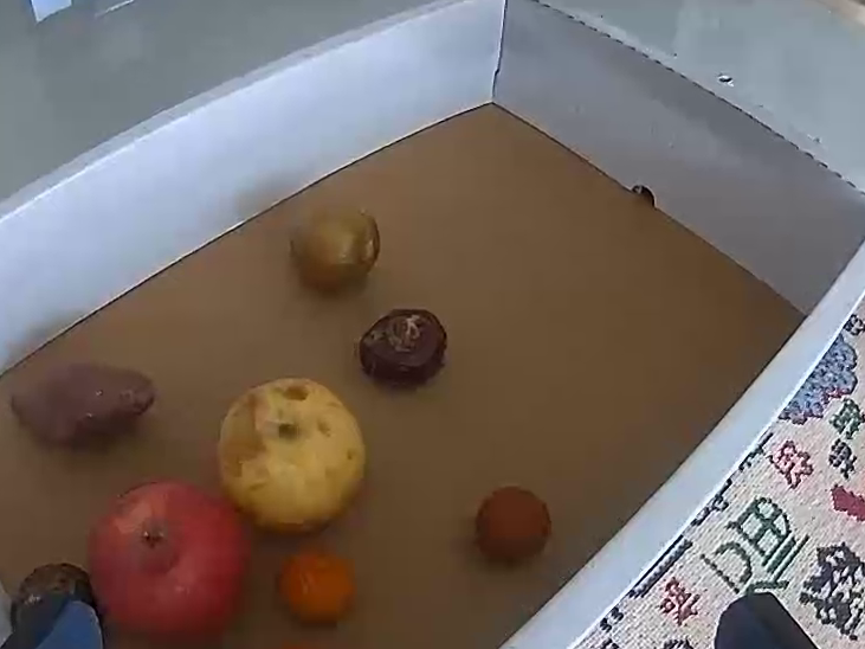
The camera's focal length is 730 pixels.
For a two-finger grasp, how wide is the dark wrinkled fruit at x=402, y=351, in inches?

1.7

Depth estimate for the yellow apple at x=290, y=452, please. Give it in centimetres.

28.9

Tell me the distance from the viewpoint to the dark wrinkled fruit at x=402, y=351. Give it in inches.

13.9

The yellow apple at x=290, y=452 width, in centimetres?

6.1

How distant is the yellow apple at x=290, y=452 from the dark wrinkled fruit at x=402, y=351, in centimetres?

9.0

